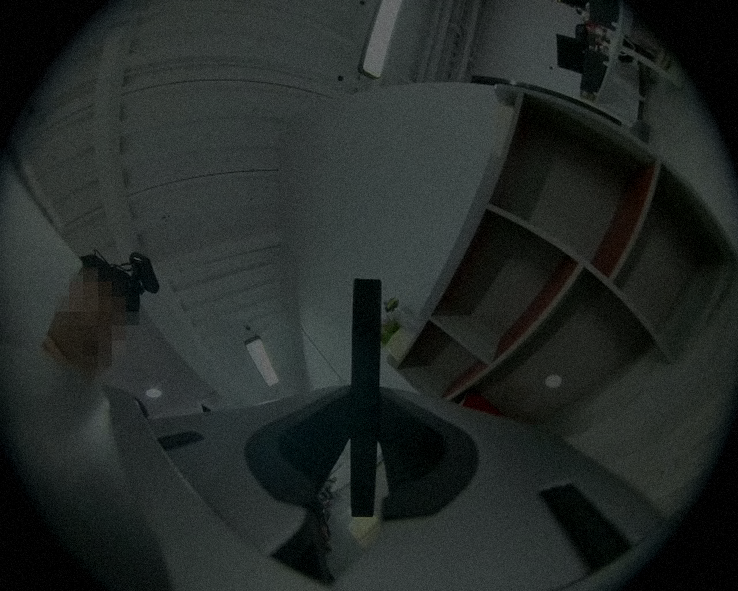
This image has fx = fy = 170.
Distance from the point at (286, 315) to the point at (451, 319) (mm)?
2215
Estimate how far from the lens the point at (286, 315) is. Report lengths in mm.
2198
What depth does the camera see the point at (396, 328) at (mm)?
679
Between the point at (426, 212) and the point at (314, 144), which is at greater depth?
point at (314, 144)
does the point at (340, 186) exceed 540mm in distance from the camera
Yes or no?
Yes
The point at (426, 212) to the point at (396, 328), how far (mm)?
435
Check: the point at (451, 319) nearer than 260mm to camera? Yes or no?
No
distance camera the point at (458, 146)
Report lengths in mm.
367
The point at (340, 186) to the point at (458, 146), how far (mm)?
548
